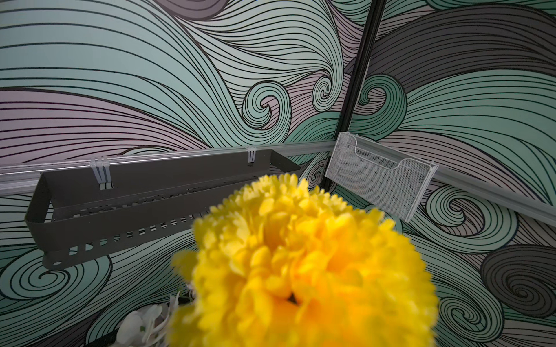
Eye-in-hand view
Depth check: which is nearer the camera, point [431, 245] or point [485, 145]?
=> point [485, 145]
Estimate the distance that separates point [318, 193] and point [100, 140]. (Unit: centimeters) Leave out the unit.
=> 39
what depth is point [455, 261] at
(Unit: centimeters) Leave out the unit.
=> 52
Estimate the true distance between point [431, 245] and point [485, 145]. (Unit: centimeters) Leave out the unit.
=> 28
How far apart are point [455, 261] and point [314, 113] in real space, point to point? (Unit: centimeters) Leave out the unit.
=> 55
